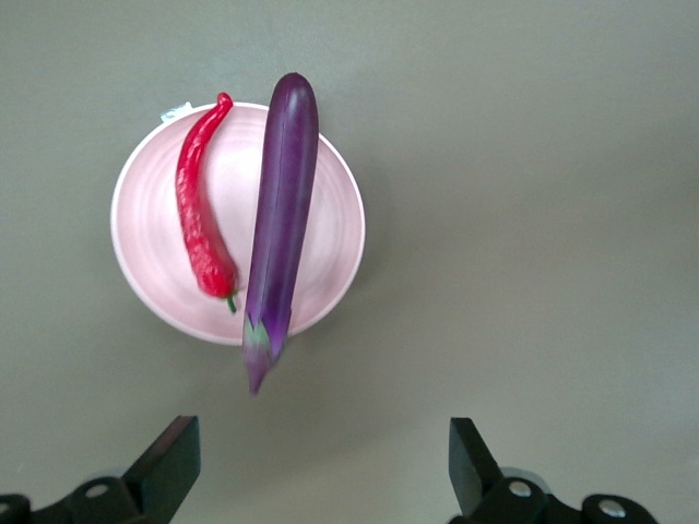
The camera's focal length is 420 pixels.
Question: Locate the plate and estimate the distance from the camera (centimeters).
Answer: (146, 235), 34 cm

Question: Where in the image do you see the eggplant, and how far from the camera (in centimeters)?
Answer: (282, 212), 31 cm

